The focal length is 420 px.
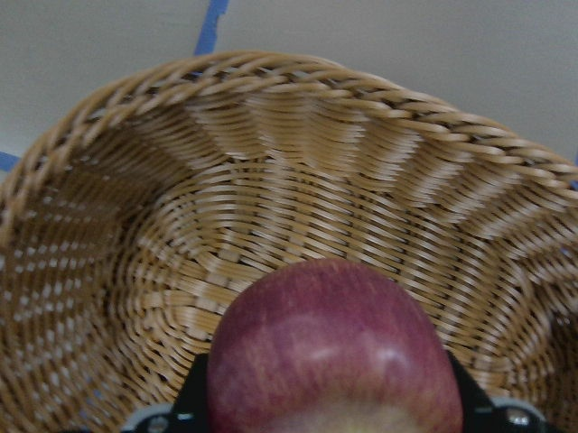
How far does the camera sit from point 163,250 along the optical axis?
0.736ft

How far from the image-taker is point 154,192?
223 mm

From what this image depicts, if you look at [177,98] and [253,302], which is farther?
[177,98]

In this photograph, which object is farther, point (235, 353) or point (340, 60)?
point (340, 60)

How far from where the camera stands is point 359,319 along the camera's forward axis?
13.4 cm

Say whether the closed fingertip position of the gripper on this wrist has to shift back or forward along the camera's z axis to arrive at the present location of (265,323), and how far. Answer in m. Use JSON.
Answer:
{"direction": "back", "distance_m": 0.024}

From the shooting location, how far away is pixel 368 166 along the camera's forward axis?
0.214m

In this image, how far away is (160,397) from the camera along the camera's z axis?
0.744 feet

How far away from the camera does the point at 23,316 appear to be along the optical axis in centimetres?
18.2

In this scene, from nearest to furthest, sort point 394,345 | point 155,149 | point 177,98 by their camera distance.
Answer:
point 394,345, point 177,98, point 155,149

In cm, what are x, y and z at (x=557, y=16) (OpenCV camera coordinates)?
(16.0, -12.0, 24.8)

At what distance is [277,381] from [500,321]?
167 mm

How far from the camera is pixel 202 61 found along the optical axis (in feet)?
0.550

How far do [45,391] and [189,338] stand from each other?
0.069 metres

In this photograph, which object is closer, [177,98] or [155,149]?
[177,98]

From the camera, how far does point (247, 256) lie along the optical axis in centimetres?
23.0

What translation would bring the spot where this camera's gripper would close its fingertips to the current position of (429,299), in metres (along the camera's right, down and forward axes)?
(0.066, -0.011, 0.077)

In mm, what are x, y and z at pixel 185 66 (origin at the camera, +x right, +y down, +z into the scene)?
(-42, -60, 167)

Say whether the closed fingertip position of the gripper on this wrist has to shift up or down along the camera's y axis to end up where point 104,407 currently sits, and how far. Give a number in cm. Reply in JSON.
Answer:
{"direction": "down", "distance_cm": 3.8}

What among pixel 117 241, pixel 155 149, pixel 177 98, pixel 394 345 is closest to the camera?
pixel 394 345

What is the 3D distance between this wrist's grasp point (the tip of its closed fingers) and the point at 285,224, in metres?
0.088

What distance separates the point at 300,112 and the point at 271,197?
0.056m

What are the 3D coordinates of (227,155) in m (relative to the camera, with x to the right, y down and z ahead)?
(-0.033, -0.033, 0.221)

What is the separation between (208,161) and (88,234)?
70 millimetres

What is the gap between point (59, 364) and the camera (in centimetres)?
19.9

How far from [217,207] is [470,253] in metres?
0.143

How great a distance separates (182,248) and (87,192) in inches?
2.25
